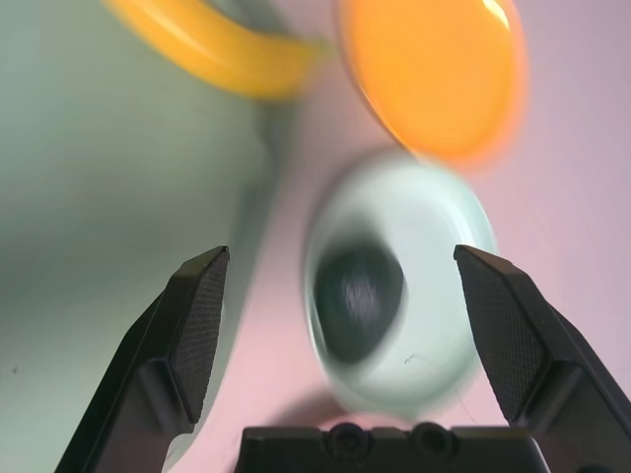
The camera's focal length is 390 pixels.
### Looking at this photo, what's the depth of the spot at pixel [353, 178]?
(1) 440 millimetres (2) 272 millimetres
(2) 272 millimetres

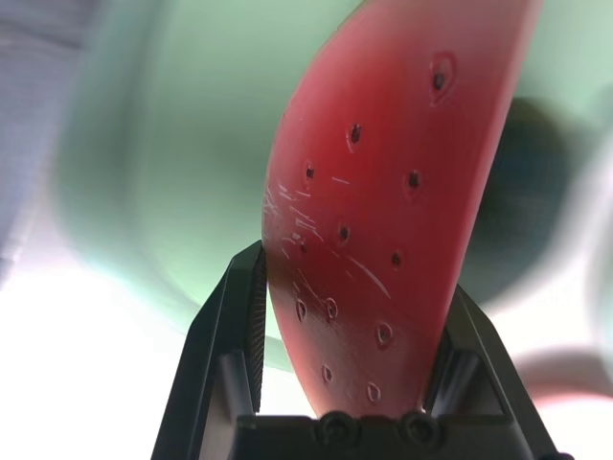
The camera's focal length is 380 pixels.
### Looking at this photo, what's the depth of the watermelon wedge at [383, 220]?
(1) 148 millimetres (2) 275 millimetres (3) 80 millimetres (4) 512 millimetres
(3) 80 millimetres

